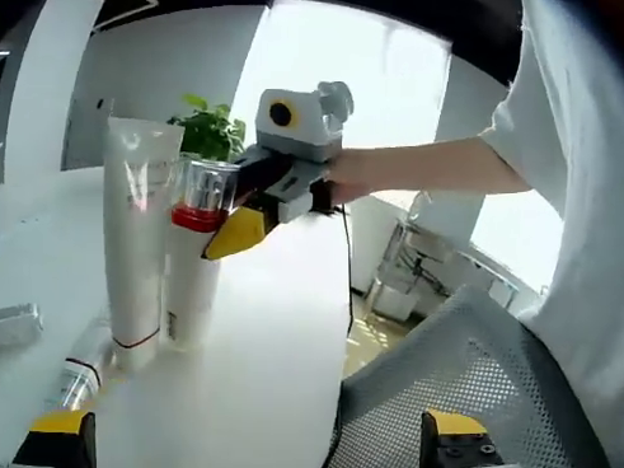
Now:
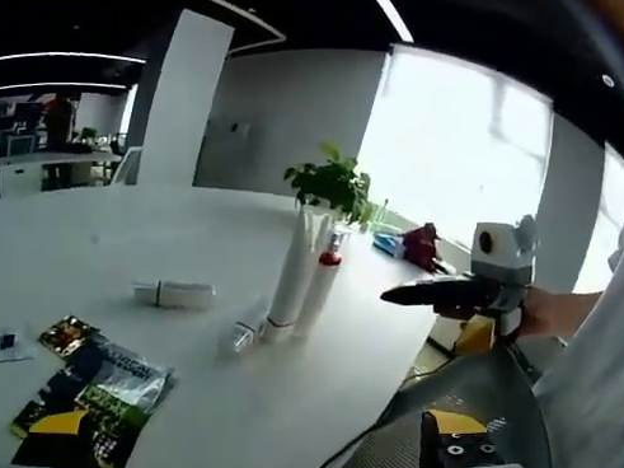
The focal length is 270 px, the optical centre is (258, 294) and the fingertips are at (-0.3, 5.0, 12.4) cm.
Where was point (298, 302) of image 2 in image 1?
[149, 299]
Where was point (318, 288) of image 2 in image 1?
[188, 270]
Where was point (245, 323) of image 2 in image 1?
[78, 358]
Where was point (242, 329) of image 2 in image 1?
[74, 370]
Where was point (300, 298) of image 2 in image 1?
[151, 292]
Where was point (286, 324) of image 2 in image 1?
[143, 340]
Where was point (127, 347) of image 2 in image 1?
out of view
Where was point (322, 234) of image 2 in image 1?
[172, 179]
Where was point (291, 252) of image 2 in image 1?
[107, 216]
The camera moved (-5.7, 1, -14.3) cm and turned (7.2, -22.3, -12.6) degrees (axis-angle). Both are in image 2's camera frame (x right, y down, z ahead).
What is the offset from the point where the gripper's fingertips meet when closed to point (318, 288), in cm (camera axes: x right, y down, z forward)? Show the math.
In image 1: (188, 270)
Lens distortion: too large to triangulate
Depth ≈ 35.1 cm
Right of the camera ≈ 7.9 cm
Down from the camera ≈ -0.9 cm
From the fingertips = (right, down, depth) − fingertips = (7.9, -0.9, 35.1) − (-0.3, 5.0, 12.4) = (8.2, -5.9, 22.7) cm
Between the fingers? no
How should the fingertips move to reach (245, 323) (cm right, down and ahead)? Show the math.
In image 1: (78, 358)
Lens distortion: too large to triangulate
Depth ≈ 34.0 cm
Right of the camera = (x − centre x) × depth ÷ focal length = (245 − 258) × 34.0 ÷ 270 = -1.6 cm
Down from the camera = (y − centre y) × depth ÷ focal length = (323 − 294) × 34.0 ÷ 270 = 3.7 cm
From the fingertips = (right, down, depth) − fingertips = (-1.6, 3.7, 34.0) − (-0.3, 5.0, 12.4) = (-1.3, -1.3, 21.6) cm
Between the fingers? no
